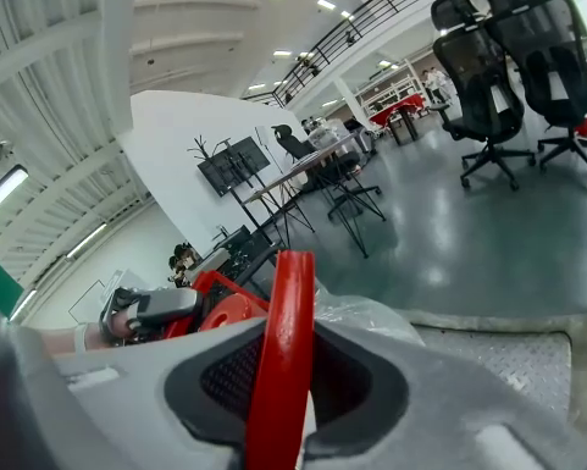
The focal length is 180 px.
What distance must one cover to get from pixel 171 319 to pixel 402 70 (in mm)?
6329

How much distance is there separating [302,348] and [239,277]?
2.073 feet

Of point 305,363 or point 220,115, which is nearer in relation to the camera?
point 305,363

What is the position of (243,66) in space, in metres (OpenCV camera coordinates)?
(-1.615, -5.407, 4.461)

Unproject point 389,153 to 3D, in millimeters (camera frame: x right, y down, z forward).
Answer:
(1708, -1431, 2837)

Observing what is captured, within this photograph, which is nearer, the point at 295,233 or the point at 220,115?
the point at 295,233

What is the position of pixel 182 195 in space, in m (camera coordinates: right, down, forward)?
(-1.344, -0.463, 1.981)

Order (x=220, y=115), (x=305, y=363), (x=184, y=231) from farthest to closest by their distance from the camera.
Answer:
1. (x=220, y=115)
2. (x=184, y=231)
3. (x=305, y=363)

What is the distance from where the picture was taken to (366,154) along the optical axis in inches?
130.36

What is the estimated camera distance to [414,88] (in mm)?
3588

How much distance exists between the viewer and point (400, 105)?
2.24 m

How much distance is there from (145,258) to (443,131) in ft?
22.09

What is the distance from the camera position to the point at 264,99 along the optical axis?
5204 millimetres

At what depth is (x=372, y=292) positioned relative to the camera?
37.27 inches

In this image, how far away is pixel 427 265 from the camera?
2.783ft

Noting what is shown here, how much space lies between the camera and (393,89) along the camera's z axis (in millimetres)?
3862

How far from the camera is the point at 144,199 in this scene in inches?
150.16

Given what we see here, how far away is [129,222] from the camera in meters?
3.69

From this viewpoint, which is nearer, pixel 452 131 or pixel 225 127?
pixel 452 131

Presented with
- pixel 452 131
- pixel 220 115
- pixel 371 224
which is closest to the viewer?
pixel 452 131

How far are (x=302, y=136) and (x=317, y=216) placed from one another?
300.4cm

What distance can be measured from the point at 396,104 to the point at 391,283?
9.490 feet

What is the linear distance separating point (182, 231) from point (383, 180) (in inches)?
100.28
